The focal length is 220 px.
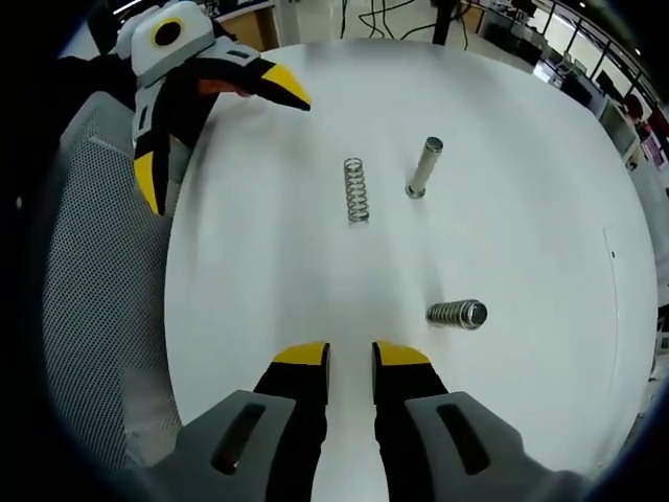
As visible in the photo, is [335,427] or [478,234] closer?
[335,427]

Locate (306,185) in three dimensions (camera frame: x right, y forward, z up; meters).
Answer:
(-0.030, 0.176, 0.050)

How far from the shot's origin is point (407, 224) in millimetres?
161

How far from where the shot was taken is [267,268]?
15.6 cm

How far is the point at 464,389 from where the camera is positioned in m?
0.118

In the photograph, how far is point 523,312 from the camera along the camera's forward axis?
133mm

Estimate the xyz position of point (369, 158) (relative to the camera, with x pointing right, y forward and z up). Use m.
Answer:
(0.023, 0.183, 0.077)

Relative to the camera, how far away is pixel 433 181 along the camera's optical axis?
17.3 cm

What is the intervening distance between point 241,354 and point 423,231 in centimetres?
16.3

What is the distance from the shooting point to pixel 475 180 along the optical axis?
173mm

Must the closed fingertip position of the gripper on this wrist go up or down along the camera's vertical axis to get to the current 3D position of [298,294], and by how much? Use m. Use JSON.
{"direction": "up", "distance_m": 0.029}

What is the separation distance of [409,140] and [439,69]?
21.4cm

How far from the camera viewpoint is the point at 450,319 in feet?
0.354

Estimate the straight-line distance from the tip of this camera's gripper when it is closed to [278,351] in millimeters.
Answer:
51

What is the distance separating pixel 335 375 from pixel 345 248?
0.090 meters

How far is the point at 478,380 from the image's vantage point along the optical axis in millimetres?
119

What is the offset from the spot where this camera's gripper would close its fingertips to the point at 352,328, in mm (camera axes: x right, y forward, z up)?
(2, 14, 7)

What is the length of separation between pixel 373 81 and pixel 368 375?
318 millimetres

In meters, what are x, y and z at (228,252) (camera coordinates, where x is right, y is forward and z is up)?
(-0.092, 0.161, -0.005)

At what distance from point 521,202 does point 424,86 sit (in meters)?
0.193

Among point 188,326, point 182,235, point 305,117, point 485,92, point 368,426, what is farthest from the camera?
point 485,92

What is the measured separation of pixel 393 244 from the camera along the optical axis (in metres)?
0.157

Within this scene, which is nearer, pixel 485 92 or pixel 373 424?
pixel 373 424

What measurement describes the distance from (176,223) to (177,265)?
4.6 centimetres

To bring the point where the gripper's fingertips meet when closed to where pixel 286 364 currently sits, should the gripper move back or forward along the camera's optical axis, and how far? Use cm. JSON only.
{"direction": "back", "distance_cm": 4.1}

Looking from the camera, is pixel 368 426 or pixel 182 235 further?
pixel 182 235

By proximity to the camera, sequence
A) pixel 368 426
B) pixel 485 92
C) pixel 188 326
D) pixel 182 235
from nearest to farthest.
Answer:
pixel 368 426 < pixel 188 326 < pixel 182 235 < pixel 485 92
